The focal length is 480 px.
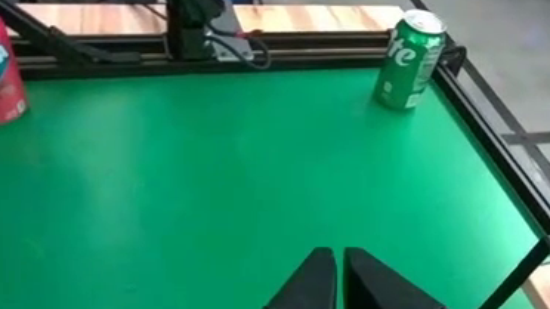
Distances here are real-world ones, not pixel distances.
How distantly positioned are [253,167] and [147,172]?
0.117 metres

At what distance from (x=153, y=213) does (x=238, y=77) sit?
0.842ft

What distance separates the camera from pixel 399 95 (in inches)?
25.22

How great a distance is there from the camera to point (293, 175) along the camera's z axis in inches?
21.78

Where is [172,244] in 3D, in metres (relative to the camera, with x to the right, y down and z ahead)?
(-0.099, 0.088, 0.468)

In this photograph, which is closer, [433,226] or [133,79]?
[433,226]

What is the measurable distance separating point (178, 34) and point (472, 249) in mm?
443

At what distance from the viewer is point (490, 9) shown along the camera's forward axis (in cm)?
281.6

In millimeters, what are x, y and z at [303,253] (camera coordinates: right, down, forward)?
(30, 100, 478)

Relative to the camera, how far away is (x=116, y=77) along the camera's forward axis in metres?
0.640

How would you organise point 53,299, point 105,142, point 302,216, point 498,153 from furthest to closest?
point 498,153
point 105,142
point 302,216
point 53,299

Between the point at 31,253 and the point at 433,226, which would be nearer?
the point at 31,253

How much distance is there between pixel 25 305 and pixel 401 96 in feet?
1.609

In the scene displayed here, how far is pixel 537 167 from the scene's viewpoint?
74.07 inches

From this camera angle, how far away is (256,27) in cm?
77.0

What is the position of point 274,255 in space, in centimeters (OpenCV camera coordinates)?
(0.0, 10.0, 47.3)

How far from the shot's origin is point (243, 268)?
18.00 inches

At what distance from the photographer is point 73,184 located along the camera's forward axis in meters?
0.506

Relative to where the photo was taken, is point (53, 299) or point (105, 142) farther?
point (105, 142)

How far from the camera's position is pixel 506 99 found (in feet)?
7.193

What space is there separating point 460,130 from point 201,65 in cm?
36.4

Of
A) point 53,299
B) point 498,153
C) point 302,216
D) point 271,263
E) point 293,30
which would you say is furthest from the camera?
point 293,30

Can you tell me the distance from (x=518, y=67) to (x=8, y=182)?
8.131 feet
